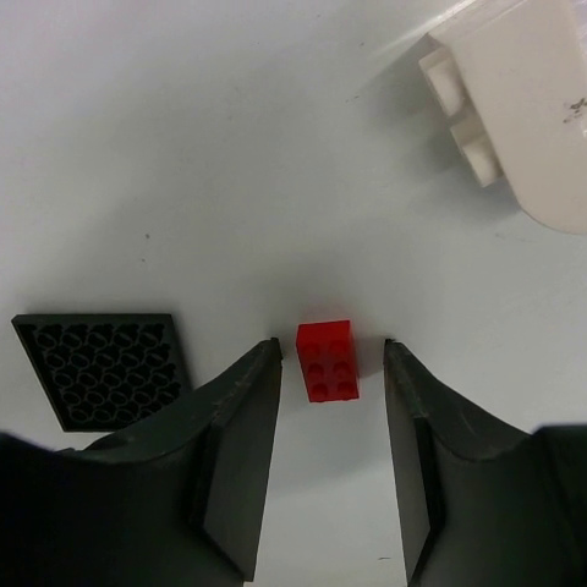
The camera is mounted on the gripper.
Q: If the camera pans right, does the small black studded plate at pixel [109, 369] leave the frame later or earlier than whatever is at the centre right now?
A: earlier
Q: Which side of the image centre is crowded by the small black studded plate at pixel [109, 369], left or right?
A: left
